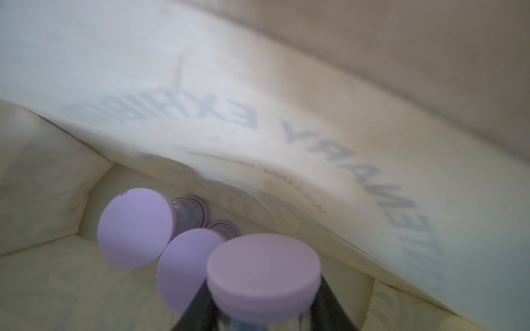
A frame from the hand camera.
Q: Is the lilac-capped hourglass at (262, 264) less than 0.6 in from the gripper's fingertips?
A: no
